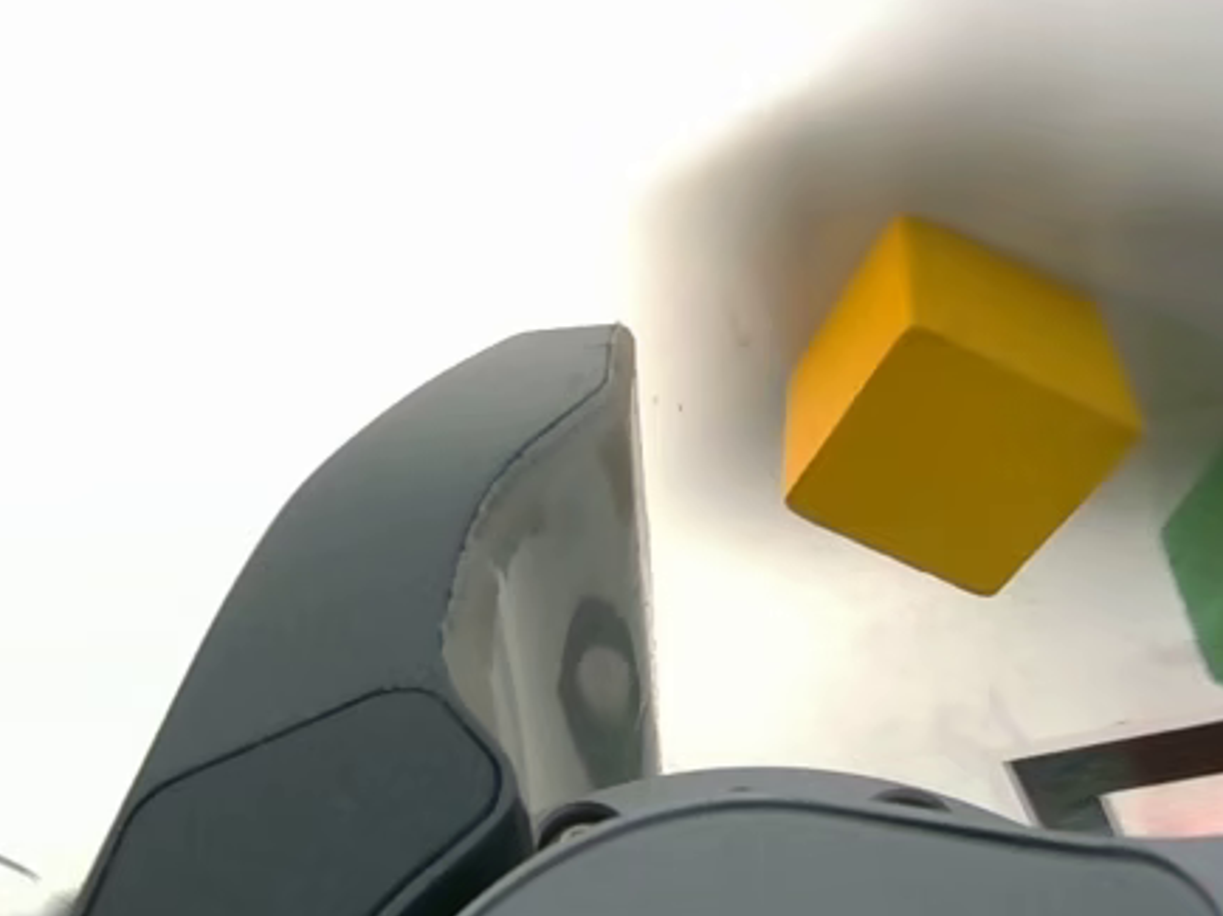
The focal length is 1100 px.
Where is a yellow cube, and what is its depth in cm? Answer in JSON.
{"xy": [962, 407], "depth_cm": 16.4}
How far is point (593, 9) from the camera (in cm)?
17.9
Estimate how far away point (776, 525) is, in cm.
23.4
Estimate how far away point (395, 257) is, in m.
0.211
